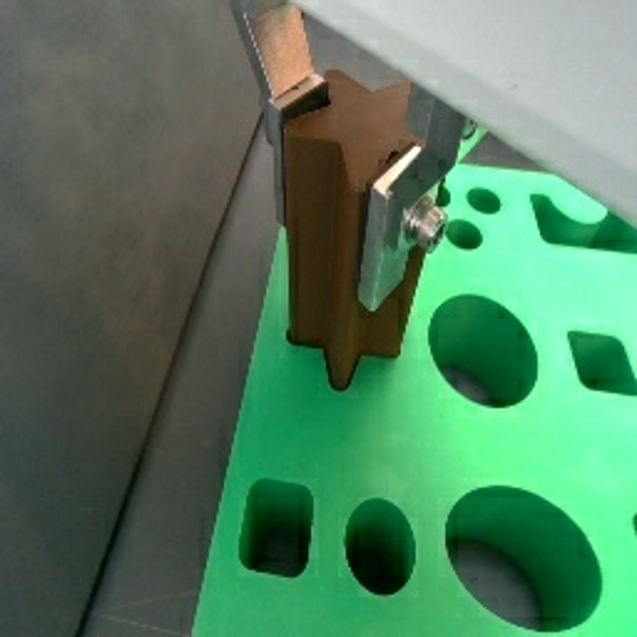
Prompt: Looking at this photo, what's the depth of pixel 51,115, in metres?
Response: ~0.225 metres

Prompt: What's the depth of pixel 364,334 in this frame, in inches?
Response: ~6.9 inches

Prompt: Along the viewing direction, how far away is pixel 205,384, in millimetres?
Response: ~243 millimetres

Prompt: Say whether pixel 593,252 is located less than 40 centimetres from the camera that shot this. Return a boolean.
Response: True

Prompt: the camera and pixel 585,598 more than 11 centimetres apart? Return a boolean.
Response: True

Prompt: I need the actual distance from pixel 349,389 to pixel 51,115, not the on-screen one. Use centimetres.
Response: ~20.8 centimetres

